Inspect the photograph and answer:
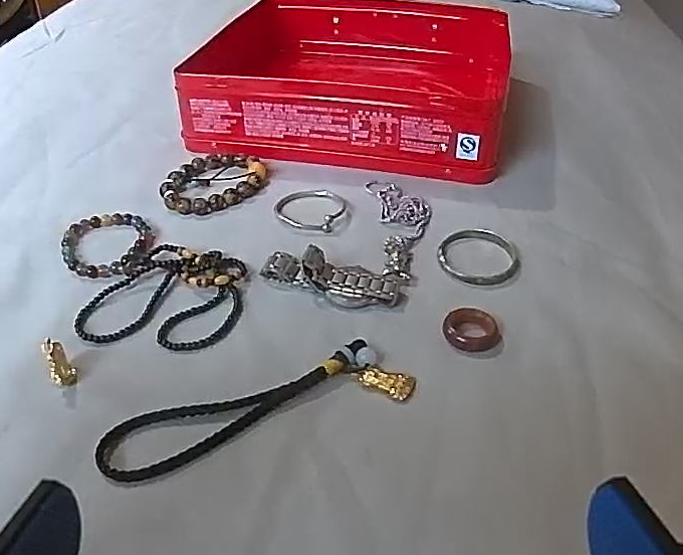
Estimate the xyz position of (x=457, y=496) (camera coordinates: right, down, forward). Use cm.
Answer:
(5.0, 9.3, 25.0)

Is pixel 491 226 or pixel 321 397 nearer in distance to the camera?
pixel 321 397

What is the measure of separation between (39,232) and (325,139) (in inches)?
8.52

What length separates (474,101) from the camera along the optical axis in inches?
15.66

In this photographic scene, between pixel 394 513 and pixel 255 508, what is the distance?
58 mm

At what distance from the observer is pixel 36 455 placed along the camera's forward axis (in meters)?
0.261

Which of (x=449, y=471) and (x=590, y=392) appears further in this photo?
(x=590, y=392)

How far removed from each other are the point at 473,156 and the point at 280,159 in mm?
144

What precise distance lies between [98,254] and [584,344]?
29.9 cm

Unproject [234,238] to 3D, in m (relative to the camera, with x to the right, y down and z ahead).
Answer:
(-0.068, -0.025, 0.387)

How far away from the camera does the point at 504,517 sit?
241mm

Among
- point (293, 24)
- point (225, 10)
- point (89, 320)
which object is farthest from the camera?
point (225, 10)

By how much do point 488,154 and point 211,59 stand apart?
0.250 metres

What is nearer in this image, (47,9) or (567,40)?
(567,40)

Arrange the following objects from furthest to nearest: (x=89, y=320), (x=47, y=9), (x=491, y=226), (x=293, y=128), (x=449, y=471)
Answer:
(x=47, y=9) > (x=293, y=128) > (x=491, y=226) > (x=89, y=320) > (x=449, y=471)

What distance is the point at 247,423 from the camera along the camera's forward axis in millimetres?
275

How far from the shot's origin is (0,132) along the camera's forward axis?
20.73 inches

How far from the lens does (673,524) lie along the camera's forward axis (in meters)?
0.232

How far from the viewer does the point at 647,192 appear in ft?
1.438

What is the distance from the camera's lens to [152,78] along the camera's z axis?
1.949 feet

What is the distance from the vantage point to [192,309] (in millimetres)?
336

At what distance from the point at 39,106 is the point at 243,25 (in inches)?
8.86

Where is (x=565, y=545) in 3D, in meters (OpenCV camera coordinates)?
(0.095, 0.111, 0.230)
